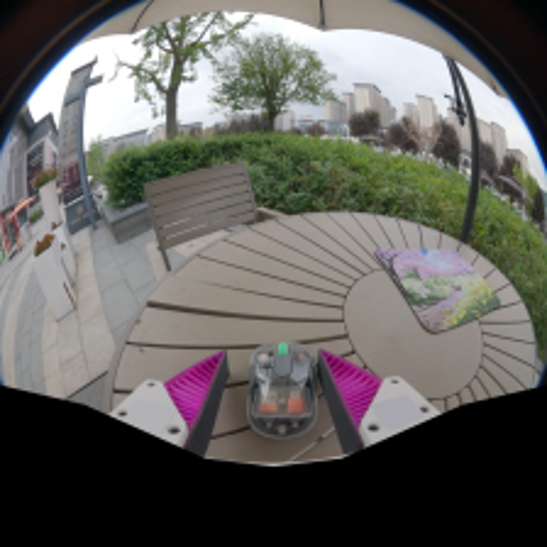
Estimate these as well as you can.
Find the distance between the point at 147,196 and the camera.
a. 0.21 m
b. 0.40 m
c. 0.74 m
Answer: c
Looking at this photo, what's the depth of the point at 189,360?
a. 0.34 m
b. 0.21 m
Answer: b
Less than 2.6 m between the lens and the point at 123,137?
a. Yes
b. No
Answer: b
